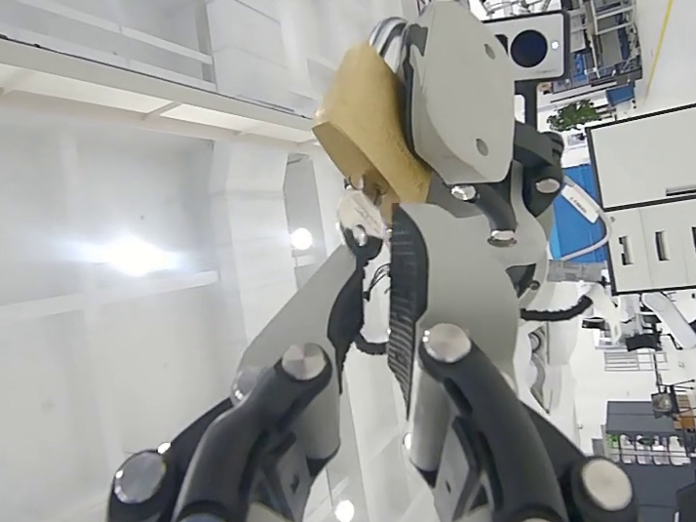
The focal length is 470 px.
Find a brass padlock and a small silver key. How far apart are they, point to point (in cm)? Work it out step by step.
Brass padlock: pixel (363, 131), depth ≈ 13.1 cm
Small silver key: pixel (357, 214), depth ≈ 13.9 cm
Gap across the image ≈ 2.3 cm
Depth gap = 13.9 - 13.1 = 0.8 cm
Distance = sqrt(gap across the image^2 + depth gap^2) = sqrt(2.3^2 + 0.8^2) = 2.4 cm
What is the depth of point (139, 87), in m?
3.378
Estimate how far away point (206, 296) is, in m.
4.134
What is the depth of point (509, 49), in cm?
23.3
